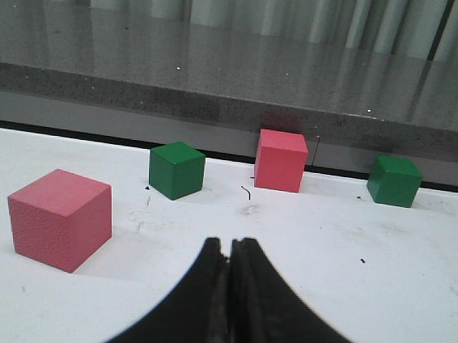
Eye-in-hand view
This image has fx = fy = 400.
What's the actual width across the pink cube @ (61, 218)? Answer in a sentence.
It measures about 95 mm.
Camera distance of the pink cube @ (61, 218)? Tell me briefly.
320 mm, roughly.
